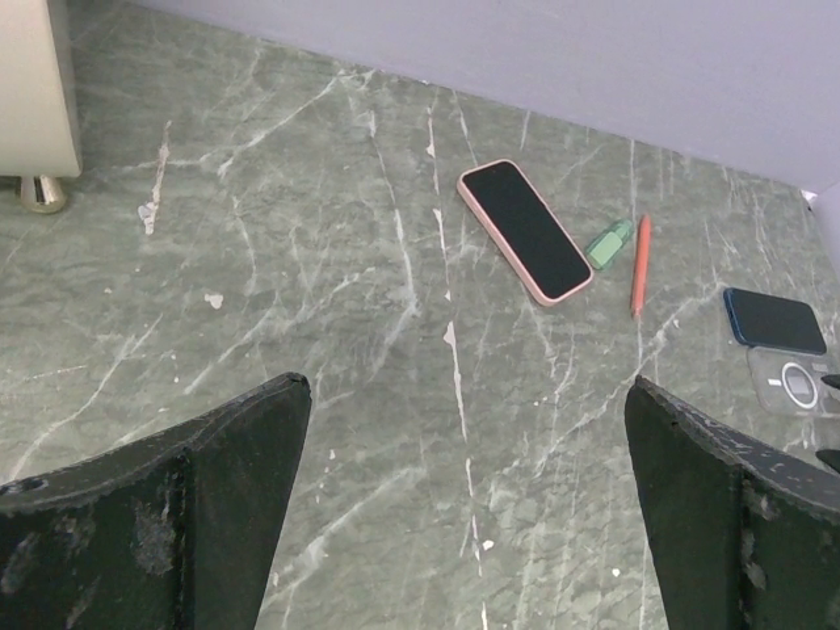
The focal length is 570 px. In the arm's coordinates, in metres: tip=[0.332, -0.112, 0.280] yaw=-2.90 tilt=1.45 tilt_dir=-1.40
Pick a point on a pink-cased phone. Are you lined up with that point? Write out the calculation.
Pink-cased phone: at (542, 298)
Where the gripper would land if it went straight down: (292, 540)
Offset right in the picture ~ 0.179 m
Offset up in the picture ~ 0.222 m
Picture right, in the arm's axes = (cos(yaw), sin(yaw)) = (cos(-2.90), sin(-2.90)) = (-0.971, -0.239)
Picture up, in the arm's axes = (-sin(yaw), cos(yaw)) = (0.239, -0.971)
Move = offset right * picture right + offset up * picture up = 0.179 * (-0.971, -0.239) + 0.222 * (0.239, -0.971) = (-0.121, -0.258) m
New position = tip + move = (0.332, -0.112) + (-0.121, -0.258) = (0.211, -0.370) m
Distance to move = sqrt((-0.121)**2 + (-0.258)**2) = 0.285 m
Lined up (within 0.02 m)? 0.285 >= 0.02, so no
